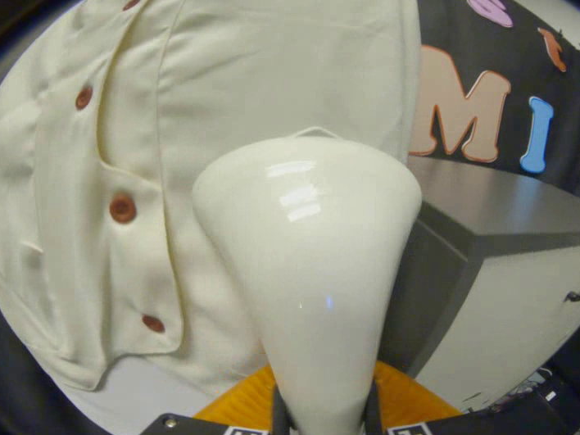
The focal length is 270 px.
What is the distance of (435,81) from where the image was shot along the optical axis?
0.442 m

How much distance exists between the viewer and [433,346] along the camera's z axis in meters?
0.143

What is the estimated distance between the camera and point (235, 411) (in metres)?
0.077

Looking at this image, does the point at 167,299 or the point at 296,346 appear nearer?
the point at 296,346

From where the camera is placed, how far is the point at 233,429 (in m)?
0.058

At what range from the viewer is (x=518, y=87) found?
1.454 feet

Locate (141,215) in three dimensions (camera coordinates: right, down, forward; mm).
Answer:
(-77, -4, 124)

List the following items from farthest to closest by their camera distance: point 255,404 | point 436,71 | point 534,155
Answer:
point 534,155, point 436,71, point 255,404

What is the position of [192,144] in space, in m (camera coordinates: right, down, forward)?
(-0.048, -0.041, 0.119)

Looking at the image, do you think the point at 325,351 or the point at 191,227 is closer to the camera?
the point at 325,351

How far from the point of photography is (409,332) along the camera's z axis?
0.153 m

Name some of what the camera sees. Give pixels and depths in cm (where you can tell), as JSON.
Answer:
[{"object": "pale cabinet", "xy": [521, 308], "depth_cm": 15.3}, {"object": "cream shirt", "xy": [192, 111], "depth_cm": 11.4}, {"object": "garment steamer", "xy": [311, 275]}]

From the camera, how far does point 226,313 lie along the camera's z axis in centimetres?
13.5

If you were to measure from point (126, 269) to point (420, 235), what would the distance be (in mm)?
168

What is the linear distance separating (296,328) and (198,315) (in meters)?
0.073

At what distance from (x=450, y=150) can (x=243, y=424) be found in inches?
25.63

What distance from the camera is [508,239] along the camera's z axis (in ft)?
0.388

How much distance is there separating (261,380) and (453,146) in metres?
0.632
